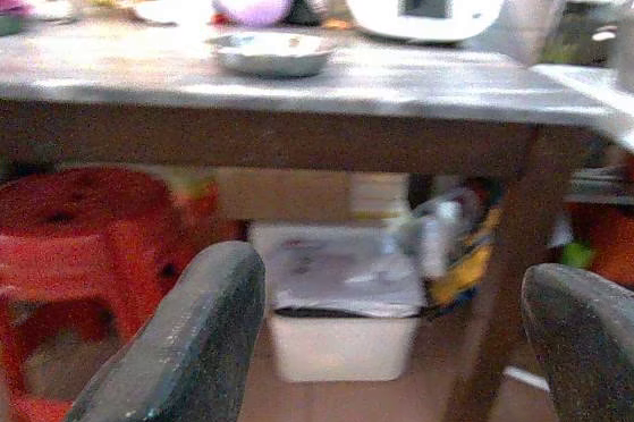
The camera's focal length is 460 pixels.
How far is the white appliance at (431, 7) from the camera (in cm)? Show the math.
Actual size ~ 27.2 cm
Endpoints: (349, 7), (500, 7)
Size in pixels = 500 - 349 = 151 px
Distance from the camera = focal length * actual size / size in pixels = 460 * 27.2 / 151 = 82.9 cm
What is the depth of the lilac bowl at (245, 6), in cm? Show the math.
Actual size ~ 14.8 cm
Endpoints: (214, 6), (290, 6)
Size in pixels = 290 - 214 = 76 px
Distance from the camera = focal length * actual size / size in pixels = 460 * 14.8 / 76 = 89.6 cm
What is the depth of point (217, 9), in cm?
90.4
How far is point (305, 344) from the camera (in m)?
0.962
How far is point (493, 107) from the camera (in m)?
0.500
